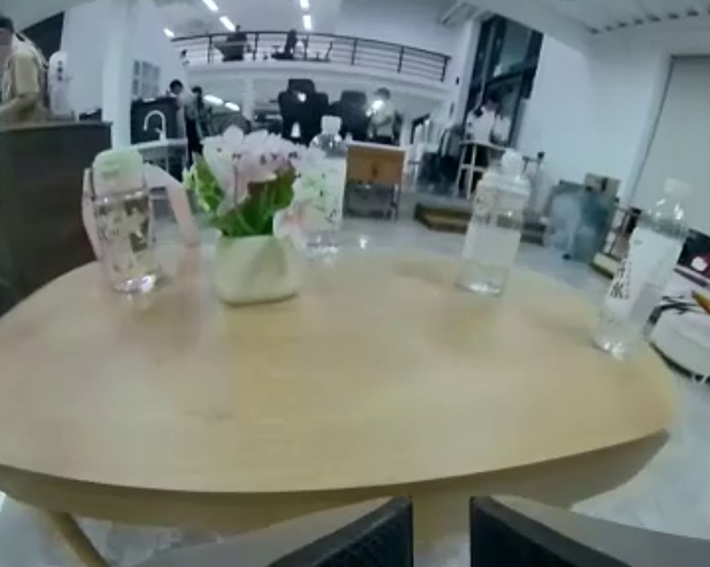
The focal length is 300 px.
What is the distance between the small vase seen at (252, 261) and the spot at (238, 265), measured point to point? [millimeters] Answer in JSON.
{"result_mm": 16}

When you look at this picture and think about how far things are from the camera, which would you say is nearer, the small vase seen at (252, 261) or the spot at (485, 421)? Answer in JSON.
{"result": "spot at (485, 421)"}

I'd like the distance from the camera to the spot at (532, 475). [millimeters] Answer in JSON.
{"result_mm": 153}

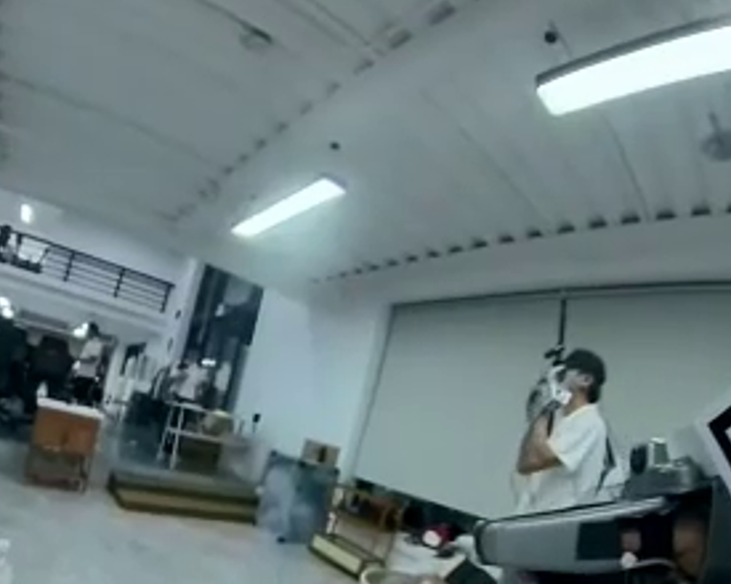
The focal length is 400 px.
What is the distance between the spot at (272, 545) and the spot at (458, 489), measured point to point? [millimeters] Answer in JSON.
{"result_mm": 1629}

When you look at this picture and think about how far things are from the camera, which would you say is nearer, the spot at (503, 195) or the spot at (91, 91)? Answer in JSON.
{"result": "spot at (91, 91)"}

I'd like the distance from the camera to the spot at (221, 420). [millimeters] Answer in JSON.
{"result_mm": 4435}

